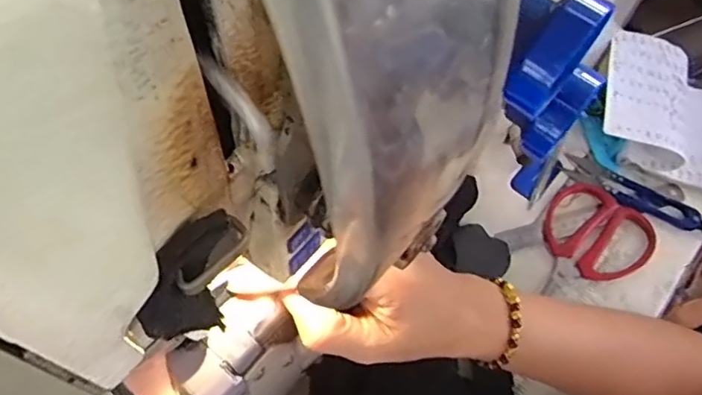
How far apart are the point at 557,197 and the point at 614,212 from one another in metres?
0.049

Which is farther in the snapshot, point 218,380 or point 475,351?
point 475,351

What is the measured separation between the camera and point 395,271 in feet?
0.825

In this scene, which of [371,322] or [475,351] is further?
[475,351]

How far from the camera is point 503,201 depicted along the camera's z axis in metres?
0.510

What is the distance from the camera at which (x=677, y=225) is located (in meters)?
0.497

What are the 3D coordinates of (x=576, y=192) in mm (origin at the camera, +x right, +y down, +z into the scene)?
(203, -4, 518)

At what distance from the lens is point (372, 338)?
26.5 cm

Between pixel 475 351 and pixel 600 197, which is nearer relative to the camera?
pixel 475 351

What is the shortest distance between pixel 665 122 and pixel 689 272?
0.127 metres

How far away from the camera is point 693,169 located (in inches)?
20.87

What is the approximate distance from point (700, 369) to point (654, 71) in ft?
0.859

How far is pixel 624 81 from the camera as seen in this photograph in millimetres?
491

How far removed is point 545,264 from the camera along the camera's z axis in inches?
19.25

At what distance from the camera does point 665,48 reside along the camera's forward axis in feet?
1.702

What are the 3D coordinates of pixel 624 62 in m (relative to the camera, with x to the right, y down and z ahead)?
(0.238, -0.117, 0.498)

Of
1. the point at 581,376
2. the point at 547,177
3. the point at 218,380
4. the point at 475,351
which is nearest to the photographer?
the point at 218,380

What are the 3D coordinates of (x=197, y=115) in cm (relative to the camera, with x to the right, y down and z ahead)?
(-2.6, -1.4, 9.8)

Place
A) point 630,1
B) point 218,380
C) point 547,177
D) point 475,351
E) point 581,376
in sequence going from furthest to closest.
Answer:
1. point 547,177
2. point 630,1
3. point 581,376
4. point 475,351
5. point 218,380

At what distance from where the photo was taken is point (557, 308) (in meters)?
0.366

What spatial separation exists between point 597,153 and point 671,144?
0.069 metres

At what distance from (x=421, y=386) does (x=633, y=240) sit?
0.244 meters

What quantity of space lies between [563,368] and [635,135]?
22.7 cm
